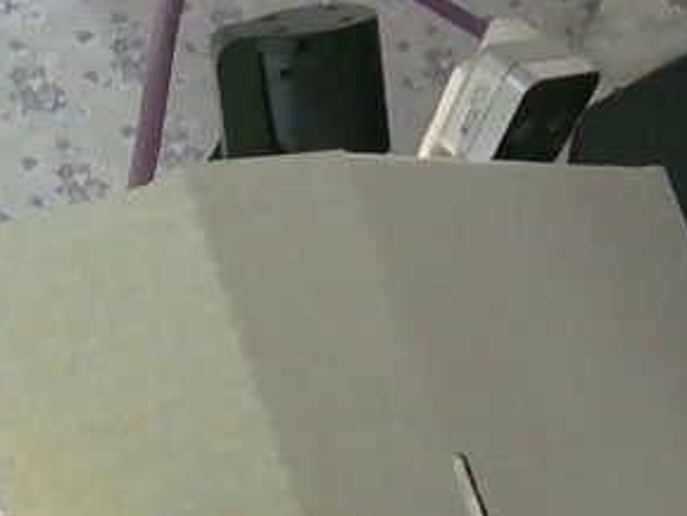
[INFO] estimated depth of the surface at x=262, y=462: 10.5 centimetres
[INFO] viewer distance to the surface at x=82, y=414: 10.4 centimetres
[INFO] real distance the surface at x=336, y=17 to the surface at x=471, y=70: 8.7 centimetres
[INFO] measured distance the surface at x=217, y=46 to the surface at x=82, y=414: 28.1 centimetres
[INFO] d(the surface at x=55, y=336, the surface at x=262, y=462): 2.8 centimetres
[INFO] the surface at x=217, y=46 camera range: 36.6 centimetres
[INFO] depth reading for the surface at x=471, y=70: 30.4 centimetres
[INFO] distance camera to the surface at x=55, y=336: 10.6 centimetres
